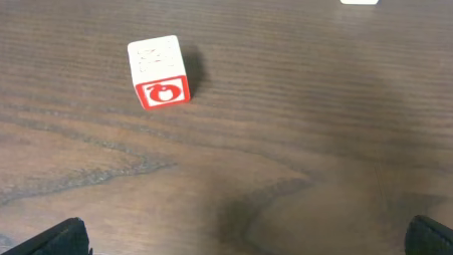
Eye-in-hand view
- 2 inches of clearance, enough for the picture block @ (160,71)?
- yes
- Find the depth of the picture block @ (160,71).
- 184 millimeters
